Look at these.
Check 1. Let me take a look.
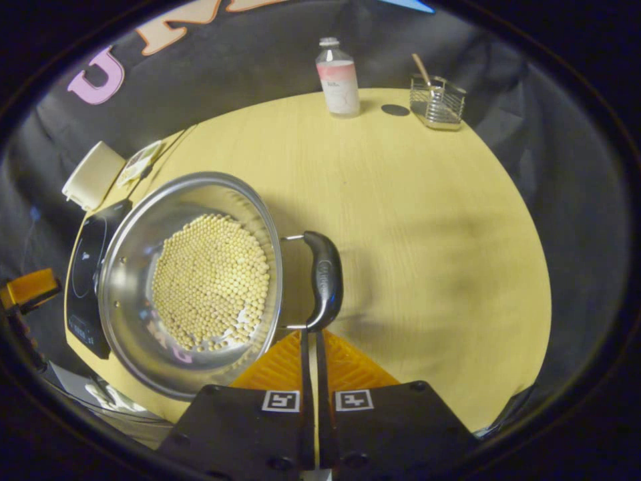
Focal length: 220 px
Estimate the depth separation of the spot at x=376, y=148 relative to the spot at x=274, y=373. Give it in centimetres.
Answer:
Roughly 19.8 cm
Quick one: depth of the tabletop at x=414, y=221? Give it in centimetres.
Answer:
Roughly 22.1 cm
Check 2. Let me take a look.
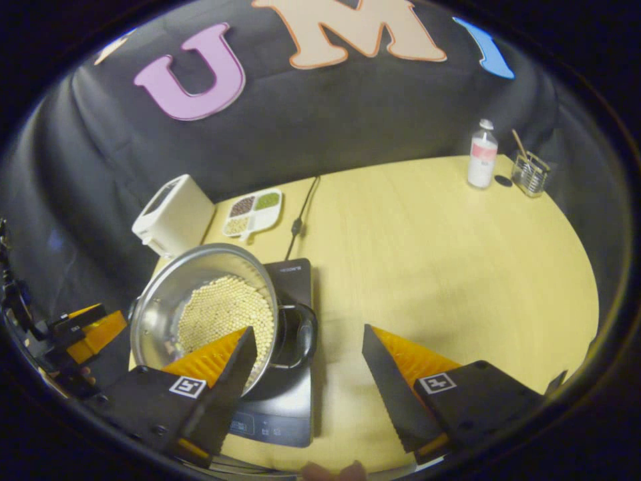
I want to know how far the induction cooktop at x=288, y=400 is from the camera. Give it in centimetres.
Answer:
Roughly 18.5 cm
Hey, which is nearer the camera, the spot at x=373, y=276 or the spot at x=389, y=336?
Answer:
The spot at x=389, y=336
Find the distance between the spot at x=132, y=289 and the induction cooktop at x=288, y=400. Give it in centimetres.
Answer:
Roughly 70.7 cm
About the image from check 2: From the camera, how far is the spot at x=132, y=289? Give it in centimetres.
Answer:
Roughly 51.7 cm
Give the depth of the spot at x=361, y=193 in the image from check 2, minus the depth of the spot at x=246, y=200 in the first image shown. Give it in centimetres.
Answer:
29.2 cm
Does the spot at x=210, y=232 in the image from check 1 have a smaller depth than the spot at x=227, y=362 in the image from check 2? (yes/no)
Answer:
No
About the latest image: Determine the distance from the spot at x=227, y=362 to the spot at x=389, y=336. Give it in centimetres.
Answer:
Roughly 9.9 cm
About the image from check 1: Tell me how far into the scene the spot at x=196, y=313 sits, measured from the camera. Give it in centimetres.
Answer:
Roughly 20.7 cm
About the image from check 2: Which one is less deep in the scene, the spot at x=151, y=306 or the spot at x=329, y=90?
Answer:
The spot at x=151, y=306
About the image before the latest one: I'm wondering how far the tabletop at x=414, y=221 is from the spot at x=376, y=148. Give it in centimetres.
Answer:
Roughly 14.4 cm
